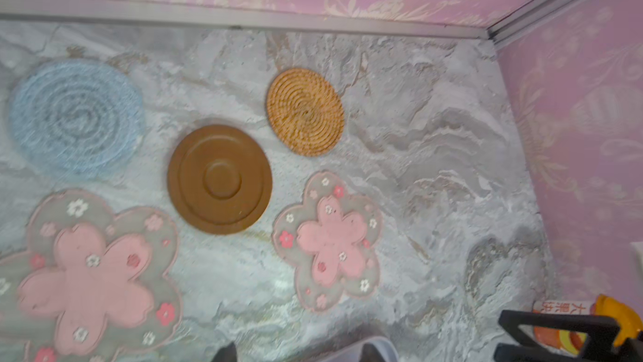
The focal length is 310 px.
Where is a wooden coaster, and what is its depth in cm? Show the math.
Position in the image: (307, 117)
Endpoints: (274, 80), (336, 143)
Apparent span = sqrt((336 - 274)**2 + (143 - 80)**2) = 88 px
Actual span ~ 10.7 cm
Depth = focal length * actual span / apparent span = 310 * 10.7 / 88 = 37.7 cm
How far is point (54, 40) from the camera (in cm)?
29.2
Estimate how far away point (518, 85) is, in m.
0.63
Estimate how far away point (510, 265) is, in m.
0.52
